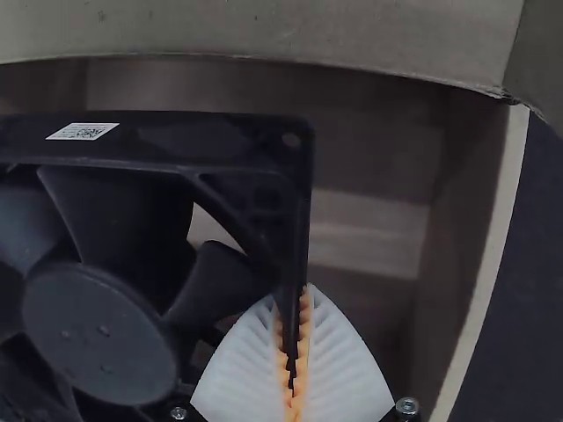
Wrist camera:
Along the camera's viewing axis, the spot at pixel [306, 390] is 11.1 centimetres out.
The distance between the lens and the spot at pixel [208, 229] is 22.0 centimetres.
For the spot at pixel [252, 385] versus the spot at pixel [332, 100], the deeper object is the spot at pixel [332, 100].
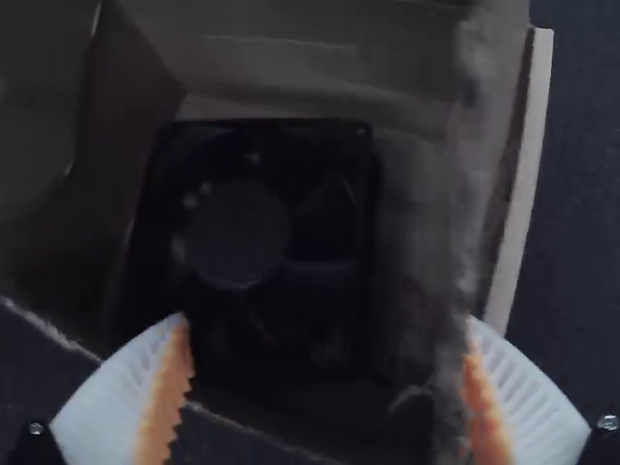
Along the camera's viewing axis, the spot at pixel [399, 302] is 20.7 centimetres out.
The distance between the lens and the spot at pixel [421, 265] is 20.9 centimetres.
